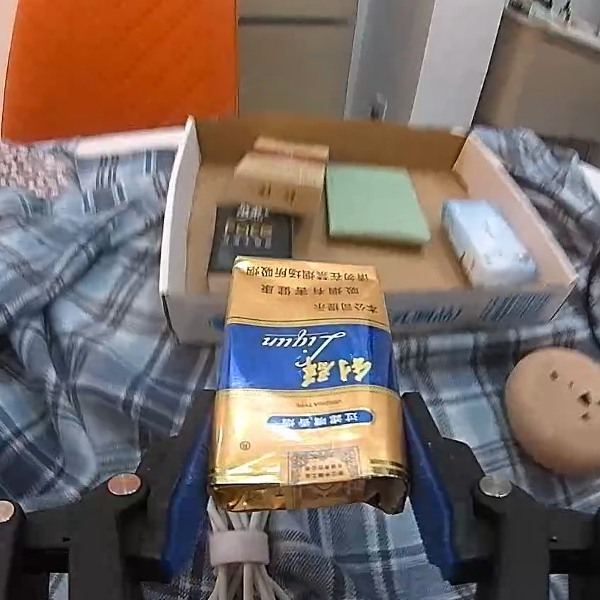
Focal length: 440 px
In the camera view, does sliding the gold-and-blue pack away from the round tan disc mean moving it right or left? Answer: left
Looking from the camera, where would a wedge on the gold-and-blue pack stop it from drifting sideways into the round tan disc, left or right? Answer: right
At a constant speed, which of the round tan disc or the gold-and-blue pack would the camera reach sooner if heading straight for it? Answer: the gold-and-blue pack
